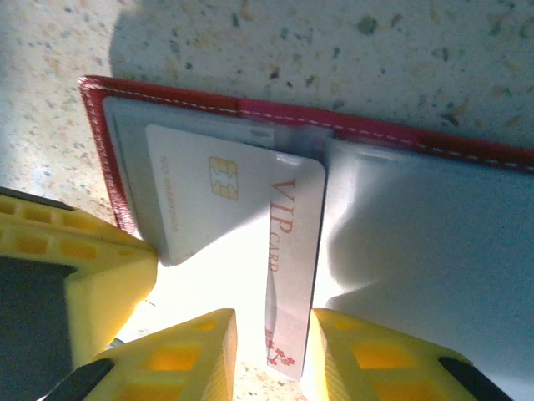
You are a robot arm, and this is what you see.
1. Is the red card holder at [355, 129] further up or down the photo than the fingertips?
up
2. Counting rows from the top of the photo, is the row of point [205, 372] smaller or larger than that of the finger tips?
larger
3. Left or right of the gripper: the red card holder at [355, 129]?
right
